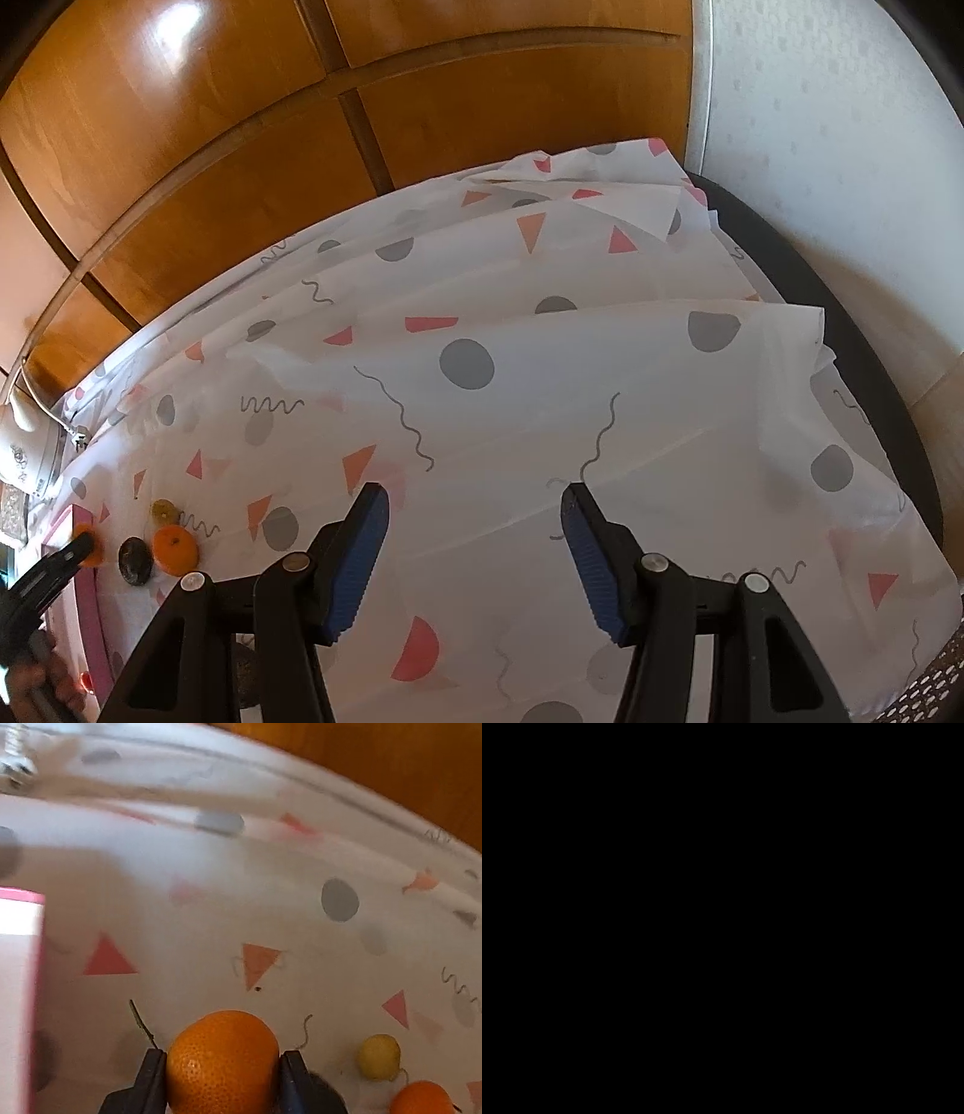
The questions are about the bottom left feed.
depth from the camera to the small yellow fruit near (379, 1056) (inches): 7
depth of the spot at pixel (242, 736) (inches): 13
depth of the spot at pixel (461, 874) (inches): 14
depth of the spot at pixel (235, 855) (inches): 9
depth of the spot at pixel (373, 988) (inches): 9
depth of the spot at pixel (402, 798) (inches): 14
